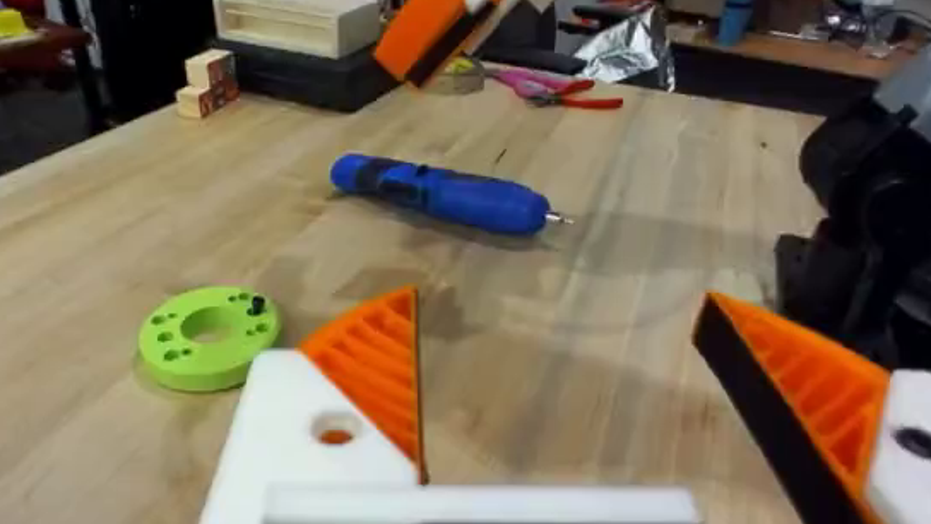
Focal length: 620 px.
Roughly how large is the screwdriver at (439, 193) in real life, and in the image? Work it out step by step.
True size: about 22.8 cm
Opposite edges: (330, 172), (570, 220)
Apparent size = sqrt((570 - 330)^2 + (220 - 172)^2) = 245 px
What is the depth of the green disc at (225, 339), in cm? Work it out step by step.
True size: about 8.4 cm
Opposite edges: (139, 339), (274, 339)
Apparent size = 274 - 139 = 135 px
Distance = focal length * true size / apparent size = 620 * 8.4 / 135 = 38.6 cm
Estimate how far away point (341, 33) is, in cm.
75.2
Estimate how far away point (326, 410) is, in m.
0.140
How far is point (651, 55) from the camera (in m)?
1.564
